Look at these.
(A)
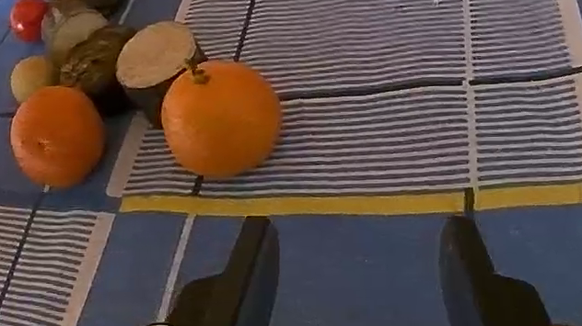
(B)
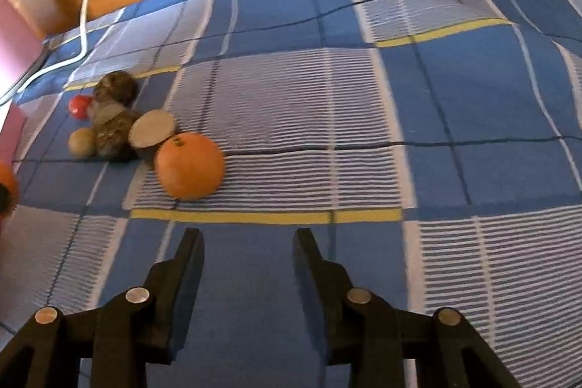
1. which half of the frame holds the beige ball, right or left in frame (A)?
Left.
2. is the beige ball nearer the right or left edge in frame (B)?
Left.
